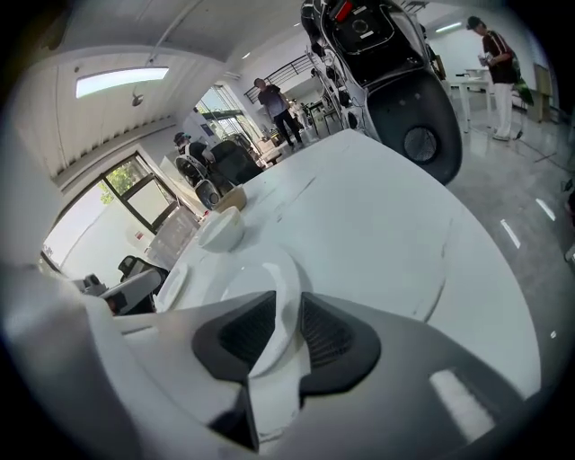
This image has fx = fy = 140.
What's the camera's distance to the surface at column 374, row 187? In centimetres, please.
Approx. 15.5cm.
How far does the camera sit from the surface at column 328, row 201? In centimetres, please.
Approx. 18.7cm.
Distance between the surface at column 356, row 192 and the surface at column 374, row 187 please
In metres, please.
Approx. 0.024m.
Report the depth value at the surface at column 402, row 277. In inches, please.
Approx. 3.1in.
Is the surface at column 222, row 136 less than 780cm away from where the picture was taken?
Yep.
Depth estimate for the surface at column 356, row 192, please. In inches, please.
Approx. 6.6in.
